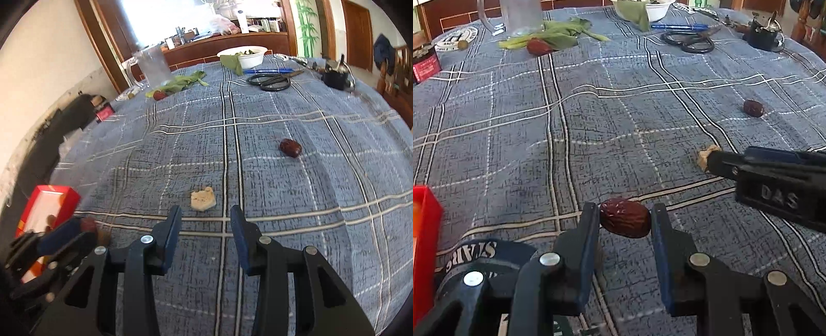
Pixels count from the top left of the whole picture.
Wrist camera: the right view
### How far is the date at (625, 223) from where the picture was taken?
Roughly 122 millimeters.

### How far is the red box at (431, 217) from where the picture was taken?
Roughly 156 millimeters.

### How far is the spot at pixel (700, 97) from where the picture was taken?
Roughly 288 millimeters.

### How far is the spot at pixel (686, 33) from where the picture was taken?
Roughly 430 millimeters.

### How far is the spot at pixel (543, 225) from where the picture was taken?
Roughly 176 millimeters.

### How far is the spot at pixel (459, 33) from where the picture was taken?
Roughly 451 millimeters.

